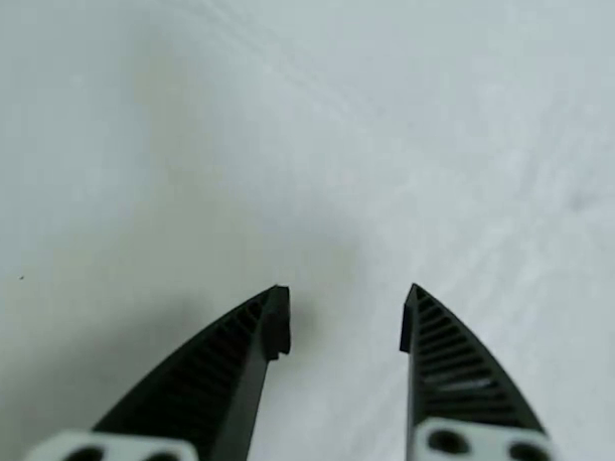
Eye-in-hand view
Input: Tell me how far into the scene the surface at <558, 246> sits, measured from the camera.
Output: about 0.171 m
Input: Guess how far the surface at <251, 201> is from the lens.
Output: about 0.179 m
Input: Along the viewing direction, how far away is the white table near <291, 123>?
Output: about 0.191 m
